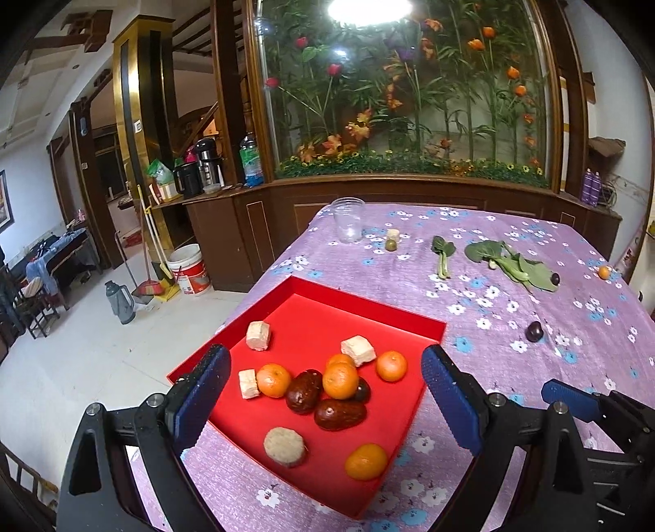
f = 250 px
The width of the small orange seen at (339, 377) is 3.2 centimetres.
The straight-line distance between the wrinkled brown date seen at (303, 392) and the small orange seen at (339, 377) is 4.0 centimetres.
In camera coordinates, the small orange seen at (339, 377) has a depth of 21.1 centimetres.
Looking through the camera, the wrinkled brown date seen at (303, 392) is about 21.9 centimetres away.
